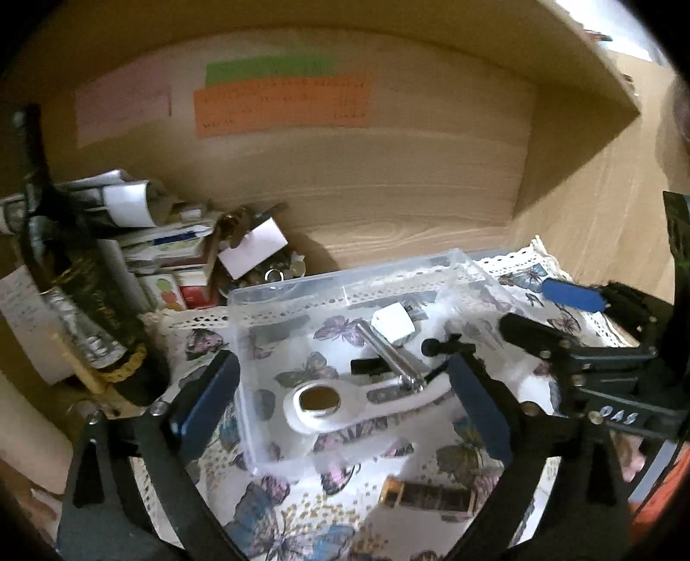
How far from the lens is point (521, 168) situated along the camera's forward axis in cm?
37.5

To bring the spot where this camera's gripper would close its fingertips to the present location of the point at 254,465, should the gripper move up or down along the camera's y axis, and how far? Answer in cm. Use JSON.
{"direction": "down", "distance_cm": 6.2}

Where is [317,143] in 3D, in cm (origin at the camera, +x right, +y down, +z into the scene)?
(-3.3, -16.0, 28.4)

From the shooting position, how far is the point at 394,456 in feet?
0.573

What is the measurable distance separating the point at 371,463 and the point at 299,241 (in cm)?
27.8

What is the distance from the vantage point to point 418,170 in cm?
33.9

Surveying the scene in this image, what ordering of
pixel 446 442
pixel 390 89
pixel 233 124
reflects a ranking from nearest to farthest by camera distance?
pixel 446 442 → pixel 233 124 → pixel 390 89

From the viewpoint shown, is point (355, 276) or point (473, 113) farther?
point (473, 113)

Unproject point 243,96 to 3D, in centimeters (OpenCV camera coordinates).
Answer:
(-11.1, -20.0, 22.4)

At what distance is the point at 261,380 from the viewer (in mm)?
228

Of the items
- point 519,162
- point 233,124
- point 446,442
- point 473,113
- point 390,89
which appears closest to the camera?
point 446,442

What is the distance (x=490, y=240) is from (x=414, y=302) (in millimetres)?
257

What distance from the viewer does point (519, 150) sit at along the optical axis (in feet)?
1.153

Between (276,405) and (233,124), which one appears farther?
(233,124)

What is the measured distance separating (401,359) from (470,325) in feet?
0.406

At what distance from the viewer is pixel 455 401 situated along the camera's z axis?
21.3 centimetres

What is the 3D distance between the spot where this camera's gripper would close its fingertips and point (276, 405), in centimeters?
12.4

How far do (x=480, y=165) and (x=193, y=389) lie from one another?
44.6 centimetres

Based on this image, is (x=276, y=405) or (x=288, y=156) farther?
(x=288, y=156)

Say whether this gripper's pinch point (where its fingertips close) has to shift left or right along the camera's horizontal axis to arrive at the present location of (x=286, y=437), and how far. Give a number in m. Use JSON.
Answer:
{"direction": "left", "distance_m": 0.047}

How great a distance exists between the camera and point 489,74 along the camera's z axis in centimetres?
26.0

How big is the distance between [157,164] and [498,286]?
1.317ft

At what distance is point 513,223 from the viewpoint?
0.433m

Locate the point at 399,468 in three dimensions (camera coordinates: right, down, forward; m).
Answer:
(0.042, 0.147, 0.166)

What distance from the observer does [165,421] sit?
60 mm

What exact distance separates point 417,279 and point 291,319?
0.171 m

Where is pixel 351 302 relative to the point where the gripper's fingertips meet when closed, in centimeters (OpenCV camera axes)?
(0.8, -0.7, 18.6)
